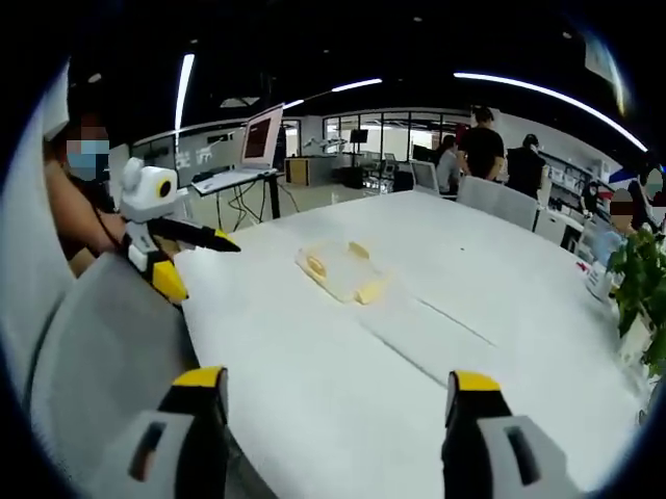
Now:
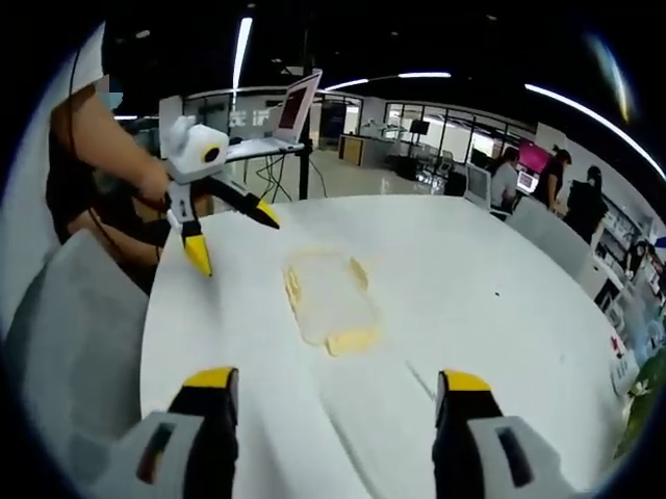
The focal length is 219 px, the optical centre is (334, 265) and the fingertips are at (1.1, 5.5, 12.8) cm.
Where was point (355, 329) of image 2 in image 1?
[373, 285]
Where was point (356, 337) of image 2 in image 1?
[375, 289]
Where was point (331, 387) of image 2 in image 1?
[371, 323]
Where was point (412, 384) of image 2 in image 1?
[428, 310]
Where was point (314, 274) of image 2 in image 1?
[329, 257]
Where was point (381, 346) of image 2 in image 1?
[395, 292]
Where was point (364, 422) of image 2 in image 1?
[407, 338]
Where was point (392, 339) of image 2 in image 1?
[401, 287]
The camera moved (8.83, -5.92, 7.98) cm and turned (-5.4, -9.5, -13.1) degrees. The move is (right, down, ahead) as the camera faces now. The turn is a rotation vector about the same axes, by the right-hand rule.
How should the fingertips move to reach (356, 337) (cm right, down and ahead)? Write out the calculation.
In image 1: (375, 289)
Lens distortion: small
Corrected for the turn = (375, 289) rotated by (5.4, 9.5, 13.1) degrees = (409, 282)
Shift in y = 282 − 337 = -55 px
Pixels from centre = 282 − 265 = 17 px
Depth = (focal length × move down − pixels from centre × move ahead) ÷ shift = (219 × (-5.92) − 17 × 7.98) ÷ (-55) = (-1296.48 − 135.66) ÷ (-55) = -1432.14 ÷ (-55) = 26.0 cm
Right of the camera ≈ 2.7 cm
Down from the camera ≈ 8.9 cm
Offset = (right, down, depth) − fingertips = (2.7, 8.9, 26.0) − (1.1, 5.5, 12.8) = (1.6, 3.4, 13.2) cm
Between the fingers? no
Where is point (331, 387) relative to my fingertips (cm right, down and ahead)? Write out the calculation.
In image 1: (371, 323)
Lens distortion: too large to triangulate
Depth ≈ 20.3 cm
Right of the camera ≈ -0.3 cm
Down from the camera ≈ 12.7 cm
Offset = (right, down, depth) − fingertips = (-0.3, 12.7, 20.3) − (1.1, 5.5, 12.8) = (-1.4, 7.2, 7.5) cm
Between the fingers? no
